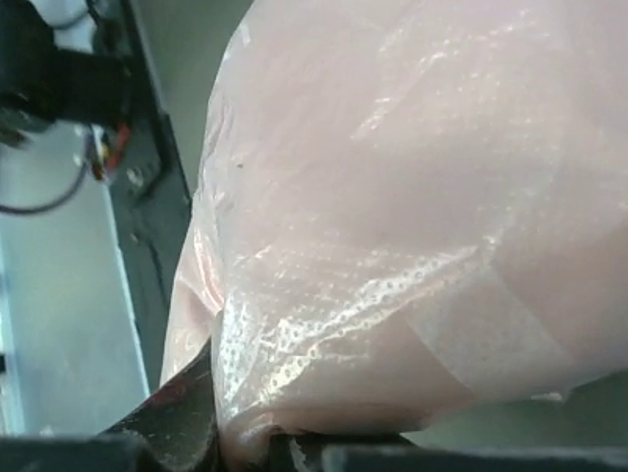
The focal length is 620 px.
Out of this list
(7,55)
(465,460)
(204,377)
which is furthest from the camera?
(7,55)

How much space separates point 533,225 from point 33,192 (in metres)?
0.76

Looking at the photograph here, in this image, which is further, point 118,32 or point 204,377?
point 118,32

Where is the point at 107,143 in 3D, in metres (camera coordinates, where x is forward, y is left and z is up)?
(0.570, 0.196, 0.088)

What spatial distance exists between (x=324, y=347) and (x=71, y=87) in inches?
18.32

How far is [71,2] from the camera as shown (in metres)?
0.65

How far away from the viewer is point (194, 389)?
94 mm

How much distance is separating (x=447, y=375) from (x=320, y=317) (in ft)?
0.06

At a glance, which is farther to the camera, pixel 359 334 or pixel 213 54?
pixel 213 54

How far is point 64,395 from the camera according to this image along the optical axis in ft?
2.11

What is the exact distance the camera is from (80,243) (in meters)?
0.62

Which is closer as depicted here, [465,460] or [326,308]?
[465,460]

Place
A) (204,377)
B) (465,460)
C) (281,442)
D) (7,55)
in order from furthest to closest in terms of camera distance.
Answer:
(7,55), (204,377), (281,442), (465,460)

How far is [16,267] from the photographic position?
788 mm

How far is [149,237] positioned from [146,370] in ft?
0.36

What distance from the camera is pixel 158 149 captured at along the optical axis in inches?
19.17

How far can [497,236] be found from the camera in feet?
0.27

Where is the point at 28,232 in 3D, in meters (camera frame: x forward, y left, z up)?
(0.749, 0.359, 0.004)

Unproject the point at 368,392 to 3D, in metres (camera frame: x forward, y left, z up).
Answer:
(0.084, -0.007, -0.021)

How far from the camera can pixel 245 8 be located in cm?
41.2

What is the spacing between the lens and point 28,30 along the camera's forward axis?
0.44 m

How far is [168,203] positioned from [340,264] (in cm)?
41.3

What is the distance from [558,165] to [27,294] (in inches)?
30.83
